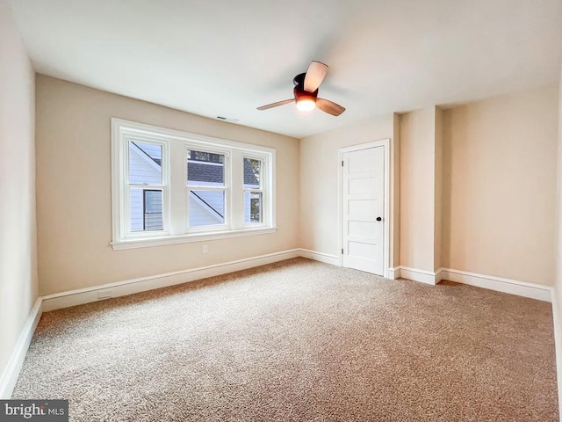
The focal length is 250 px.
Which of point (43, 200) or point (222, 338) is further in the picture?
point (43, 200)

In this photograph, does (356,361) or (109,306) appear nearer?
(356,361)

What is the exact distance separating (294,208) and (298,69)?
10.1 ft

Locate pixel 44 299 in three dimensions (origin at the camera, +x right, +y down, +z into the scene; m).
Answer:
(-2.50, 0.93, 2.67)

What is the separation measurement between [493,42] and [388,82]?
2.98 feet

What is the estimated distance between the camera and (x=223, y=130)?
4.17m

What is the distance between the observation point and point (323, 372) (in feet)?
5.75

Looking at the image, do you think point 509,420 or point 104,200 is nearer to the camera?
point 509,420

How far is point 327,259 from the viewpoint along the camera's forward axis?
4793mm

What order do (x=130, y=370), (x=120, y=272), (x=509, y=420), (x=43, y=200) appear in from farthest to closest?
(x=120, y=272) > (x=43, y=200) > (x=130, y=370) > (x=509, y=420)

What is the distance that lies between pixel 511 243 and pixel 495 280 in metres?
0.52

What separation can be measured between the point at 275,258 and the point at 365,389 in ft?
11.1

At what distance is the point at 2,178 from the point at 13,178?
1.09 feet

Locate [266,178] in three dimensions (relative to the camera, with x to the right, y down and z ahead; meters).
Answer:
(-0.28, -0.64, 4.88)

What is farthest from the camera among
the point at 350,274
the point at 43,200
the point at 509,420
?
the point at 350,274

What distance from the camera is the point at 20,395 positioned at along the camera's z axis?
153 cm

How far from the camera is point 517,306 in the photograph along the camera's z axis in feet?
9.25

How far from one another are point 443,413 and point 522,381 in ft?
2.43

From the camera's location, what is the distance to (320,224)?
4934 mm

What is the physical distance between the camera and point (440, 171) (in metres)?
3.65

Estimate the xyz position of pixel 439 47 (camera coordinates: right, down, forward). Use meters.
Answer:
(1.36, -1.40, 2.16)

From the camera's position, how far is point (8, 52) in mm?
1686

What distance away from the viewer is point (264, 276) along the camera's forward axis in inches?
157
